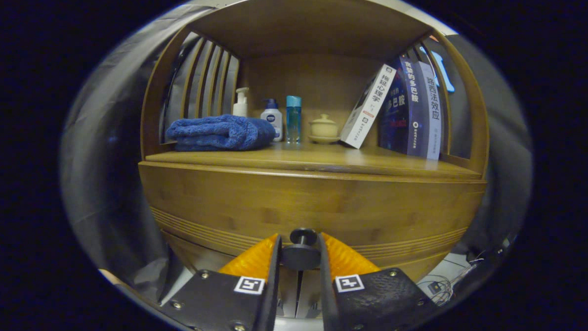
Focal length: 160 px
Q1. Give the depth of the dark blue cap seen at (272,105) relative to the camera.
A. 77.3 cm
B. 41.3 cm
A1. B

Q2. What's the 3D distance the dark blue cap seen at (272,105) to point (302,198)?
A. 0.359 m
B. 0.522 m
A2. A

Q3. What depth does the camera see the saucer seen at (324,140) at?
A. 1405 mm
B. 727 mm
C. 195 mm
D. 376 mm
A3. D

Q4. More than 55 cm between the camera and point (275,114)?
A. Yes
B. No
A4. B

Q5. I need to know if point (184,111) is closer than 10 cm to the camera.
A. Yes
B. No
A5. B

